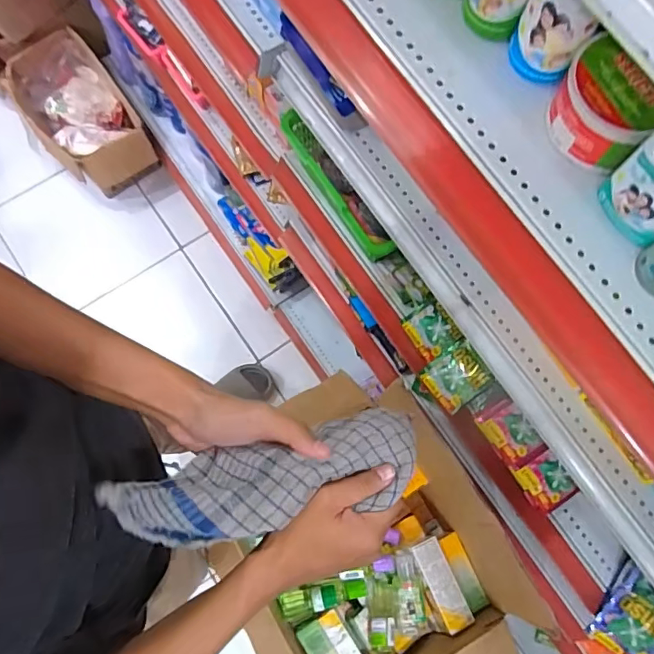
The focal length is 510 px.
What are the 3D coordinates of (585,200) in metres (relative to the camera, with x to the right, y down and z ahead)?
(0.181, -0.085, 0.369)

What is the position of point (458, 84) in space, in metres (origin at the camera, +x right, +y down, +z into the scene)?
(0.096, -0.173, 0.395)

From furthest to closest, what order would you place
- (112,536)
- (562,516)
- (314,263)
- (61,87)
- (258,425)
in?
1. (61,87)
2. (314,263)
3. (562,516)
4. (112,536)
5. (258,425)

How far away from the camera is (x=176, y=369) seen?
0.38m

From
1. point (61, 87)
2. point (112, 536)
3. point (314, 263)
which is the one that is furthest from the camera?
point (61, 87)

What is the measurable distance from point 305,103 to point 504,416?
45.9cm

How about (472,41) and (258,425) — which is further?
(472,41)

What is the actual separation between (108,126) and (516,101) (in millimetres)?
1423

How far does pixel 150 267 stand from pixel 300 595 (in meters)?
1.14

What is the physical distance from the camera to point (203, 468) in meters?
0.38

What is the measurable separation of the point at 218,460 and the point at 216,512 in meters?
0.04

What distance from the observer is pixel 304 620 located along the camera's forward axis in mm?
636

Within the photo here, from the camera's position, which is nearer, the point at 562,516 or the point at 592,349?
the point at 592,349

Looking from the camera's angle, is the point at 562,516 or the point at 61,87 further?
the point at 61,87

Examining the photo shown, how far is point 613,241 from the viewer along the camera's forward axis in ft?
1.18

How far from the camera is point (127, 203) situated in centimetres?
154.3

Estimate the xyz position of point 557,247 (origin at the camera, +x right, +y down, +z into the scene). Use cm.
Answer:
(16.1, -5.3, 36.6)

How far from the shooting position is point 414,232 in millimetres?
583

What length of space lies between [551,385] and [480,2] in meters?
0.34

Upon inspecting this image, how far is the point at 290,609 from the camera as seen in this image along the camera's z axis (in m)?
0.63

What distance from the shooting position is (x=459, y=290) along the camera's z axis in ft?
1.81

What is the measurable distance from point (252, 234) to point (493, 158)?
955mm

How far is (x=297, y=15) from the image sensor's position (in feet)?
1.53
